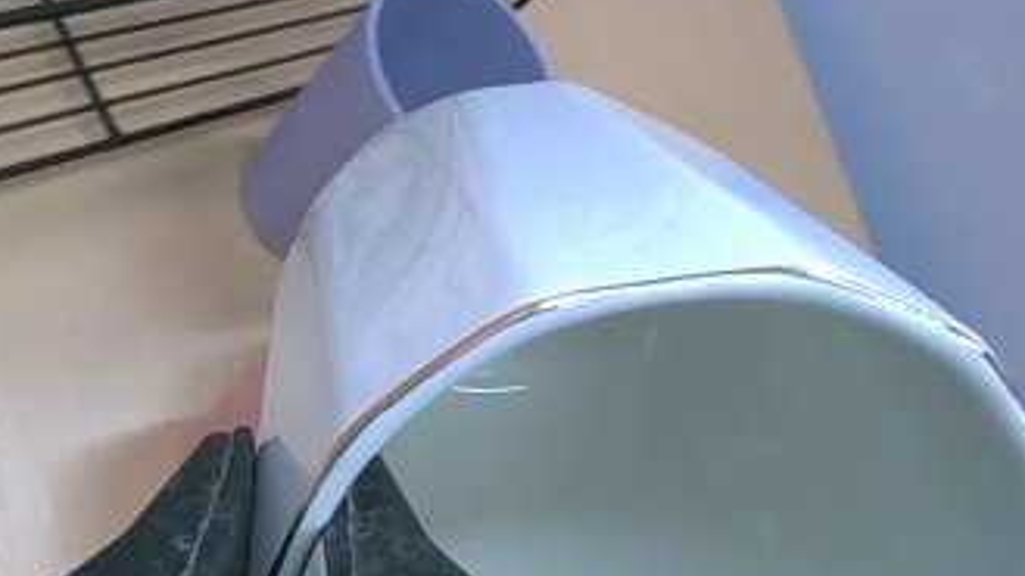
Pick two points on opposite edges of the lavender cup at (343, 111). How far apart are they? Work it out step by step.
Physical span ≈ 13.4 cm
Edge pixels: (241, 180), (505, 3)
Span in the image = √((505 - 241)² + (180 - 3)²) = 318 px
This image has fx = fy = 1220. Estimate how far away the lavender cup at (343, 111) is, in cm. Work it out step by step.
Depth = focal length × physical span / span in the image = 1220 × 13.4 / 318 = 51.4 cm
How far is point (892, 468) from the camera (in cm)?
14.2
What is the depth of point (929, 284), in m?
0.778
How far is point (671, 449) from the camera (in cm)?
17.3
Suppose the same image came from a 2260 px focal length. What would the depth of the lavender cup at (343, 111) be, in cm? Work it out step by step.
Depth = focal length × physical span / span in the image = 2260 × 13.4 / 318 = 95.2 cm
